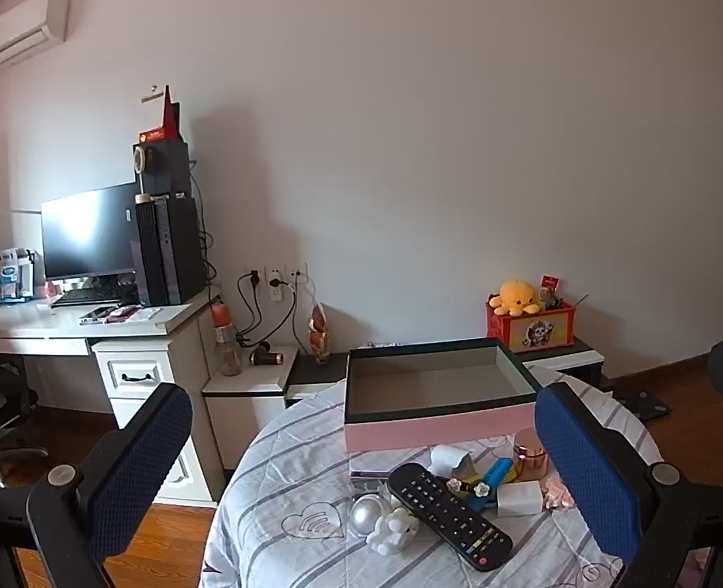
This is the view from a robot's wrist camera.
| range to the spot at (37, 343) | 1129 mm |
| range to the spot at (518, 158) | 1568 mm |
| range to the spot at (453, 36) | 1458 mm |
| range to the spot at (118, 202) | 1441 mm |
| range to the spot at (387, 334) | 1715 mm |
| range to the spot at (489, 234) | 1633 mm |
